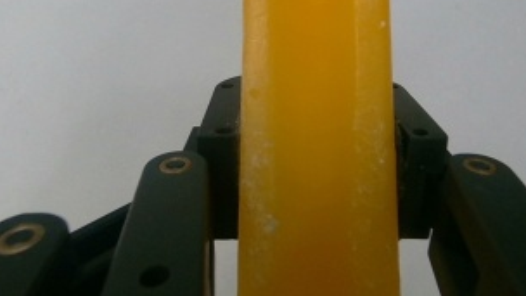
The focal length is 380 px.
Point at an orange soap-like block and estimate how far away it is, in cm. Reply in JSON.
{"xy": [319, 267], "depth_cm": 7.4}
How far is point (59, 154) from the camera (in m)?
0.19
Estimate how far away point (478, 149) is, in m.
0.20
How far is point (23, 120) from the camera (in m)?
0.20
